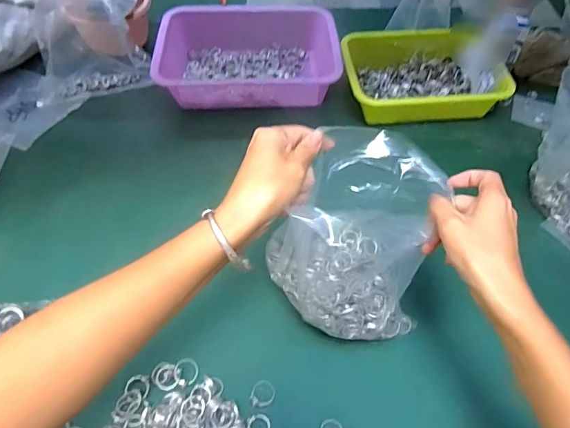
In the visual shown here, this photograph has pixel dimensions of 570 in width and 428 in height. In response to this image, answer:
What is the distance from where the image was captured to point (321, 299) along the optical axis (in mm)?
420

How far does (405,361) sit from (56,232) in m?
0.50

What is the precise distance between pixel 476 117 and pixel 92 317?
66.5 centimetres

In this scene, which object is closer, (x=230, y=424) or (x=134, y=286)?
(x=134, y=286)

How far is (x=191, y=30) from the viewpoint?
79.2cm

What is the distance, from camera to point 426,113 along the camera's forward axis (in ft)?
2.22

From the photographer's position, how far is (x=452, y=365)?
1.519 ft

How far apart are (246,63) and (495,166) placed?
47.7 centimetres

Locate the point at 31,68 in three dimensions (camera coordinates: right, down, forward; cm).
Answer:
(-44.8, -26.2, 79.6)

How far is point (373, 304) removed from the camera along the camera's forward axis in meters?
0.44

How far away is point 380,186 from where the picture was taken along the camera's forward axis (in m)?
0.40

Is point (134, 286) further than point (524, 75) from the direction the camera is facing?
No

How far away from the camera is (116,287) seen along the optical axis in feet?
0.95

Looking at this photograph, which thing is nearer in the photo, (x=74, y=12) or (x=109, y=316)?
(x=109, y=316)

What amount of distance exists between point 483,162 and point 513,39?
0.24 metres

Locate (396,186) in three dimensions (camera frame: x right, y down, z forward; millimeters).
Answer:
(110, -27, 400)

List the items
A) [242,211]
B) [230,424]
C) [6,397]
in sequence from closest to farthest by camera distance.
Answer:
[6,397], [242,211], [230,424]

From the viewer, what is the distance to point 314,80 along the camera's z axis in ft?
2.26

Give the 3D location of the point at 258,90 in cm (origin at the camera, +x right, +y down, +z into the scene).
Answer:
(-4.0, -20.6, 70.1)

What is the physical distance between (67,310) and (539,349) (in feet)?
1.01

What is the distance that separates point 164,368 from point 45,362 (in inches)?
8.95

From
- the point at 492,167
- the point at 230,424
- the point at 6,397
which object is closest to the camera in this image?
the point at 6,397

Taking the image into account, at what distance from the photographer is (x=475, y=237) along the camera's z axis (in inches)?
12.24
